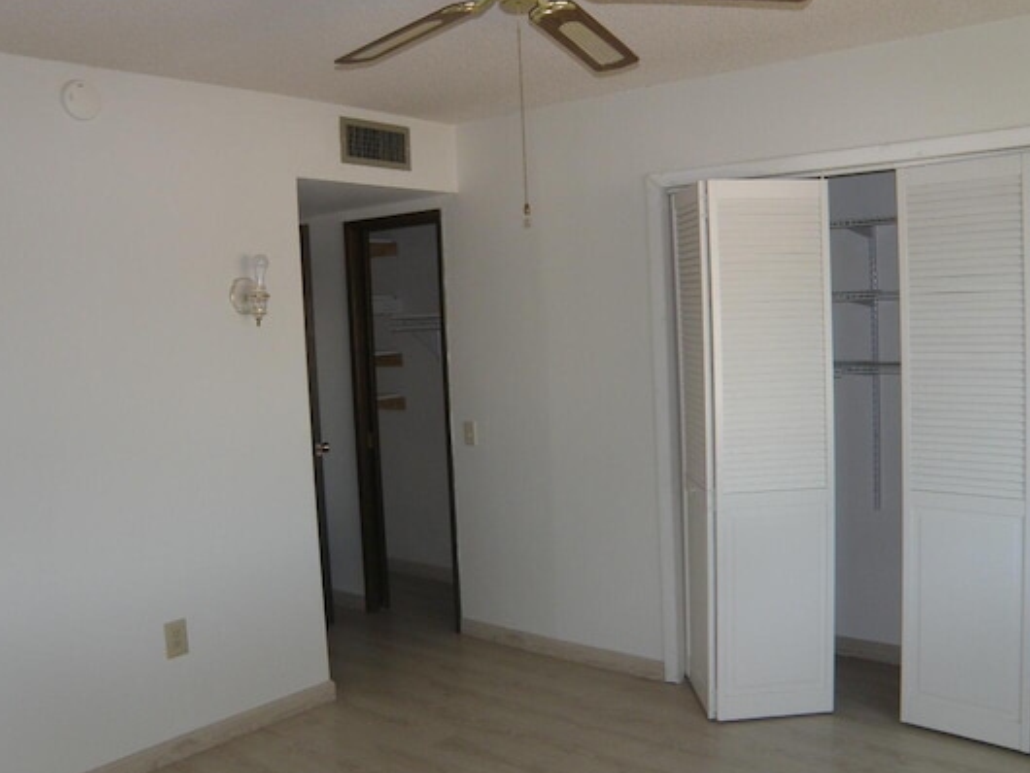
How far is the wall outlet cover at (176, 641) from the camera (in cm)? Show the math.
Opposite edges: (174, 619), (177, 658)
Real size ≈ 13.8 cm
Size in pixels = √((177 − 174)² + (658 − 619)²) = 39 px
Focal length ≈ 960 px
Distance from the camera = focal length × real size ÷ size in pixels = 960 × 13.8 ÷ 39 = 339.7 cm
